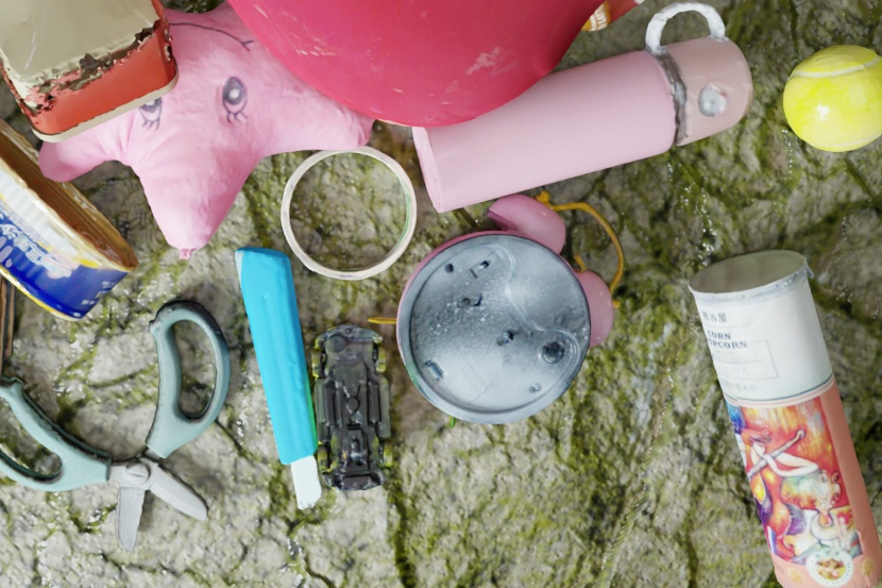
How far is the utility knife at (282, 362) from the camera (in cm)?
62.5
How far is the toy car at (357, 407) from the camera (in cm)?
62.4
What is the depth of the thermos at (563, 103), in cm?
59.0
